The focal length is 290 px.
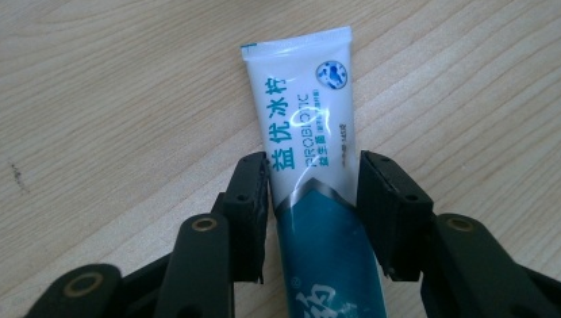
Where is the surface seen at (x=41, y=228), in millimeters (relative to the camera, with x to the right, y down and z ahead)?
(-101, 29, 122)

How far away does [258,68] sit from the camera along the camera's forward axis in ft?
0.33

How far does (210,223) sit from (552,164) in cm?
13.8

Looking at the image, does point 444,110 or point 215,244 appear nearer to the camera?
point 215,244

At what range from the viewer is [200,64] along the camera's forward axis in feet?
0.44

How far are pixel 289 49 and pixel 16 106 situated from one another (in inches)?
5.04

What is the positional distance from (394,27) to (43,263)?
0.18 m

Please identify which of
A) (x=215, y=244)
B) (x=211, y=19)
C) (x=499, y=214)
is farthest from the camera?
(x=211, y=19)

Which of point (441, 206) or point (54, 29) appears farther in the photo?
point (54, 29)

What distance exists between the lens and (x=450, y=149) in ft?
0.40

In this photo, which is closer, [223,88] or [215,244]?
[215,244]

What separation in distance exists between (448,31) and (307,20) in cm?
6.4

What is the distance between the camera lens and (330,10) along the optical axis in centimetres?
13.6

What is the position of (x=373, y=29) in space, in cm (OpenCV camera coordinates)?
(4.3, -6.0, 13.3)

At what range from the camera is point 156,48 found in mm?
136

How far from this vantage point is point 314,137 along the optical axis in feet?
0.30

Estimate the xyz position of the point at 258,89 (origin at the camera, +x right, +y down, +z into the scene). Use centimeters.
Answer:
(-0.7, -2.3, 9.9)

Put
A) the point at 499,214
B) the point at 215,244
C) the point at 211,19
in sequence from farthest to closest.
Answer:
the point at 211,19 → the point at 499,214 → the point at 215,244

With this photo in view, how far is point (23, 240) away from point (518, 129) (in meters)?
0.21

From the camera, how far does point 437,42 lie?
131 millimetres

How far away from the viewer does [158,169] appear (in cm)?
12.5

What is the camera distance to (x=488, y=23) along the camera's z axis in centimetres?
13.2

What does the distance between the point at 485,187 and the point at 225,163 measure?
4.25 inches
